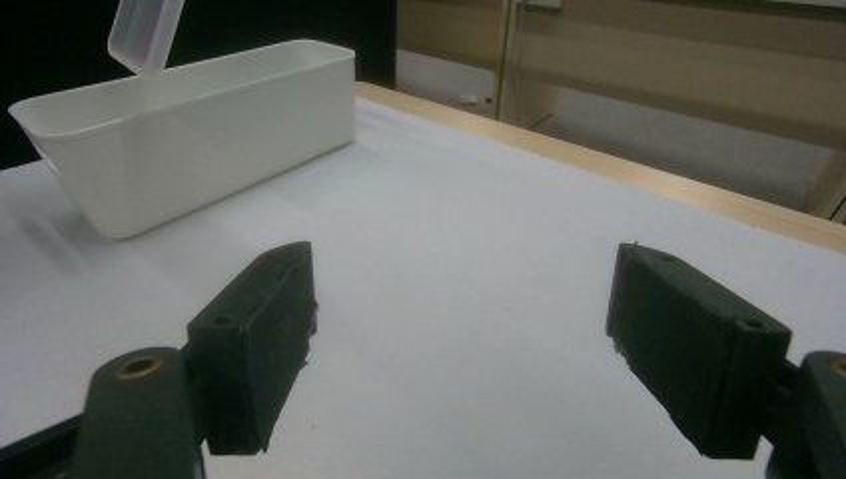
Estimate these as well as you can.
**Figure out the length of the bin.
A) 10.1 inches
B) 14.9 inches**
A

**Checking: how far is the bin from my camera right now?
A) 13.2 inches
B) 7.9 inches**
A

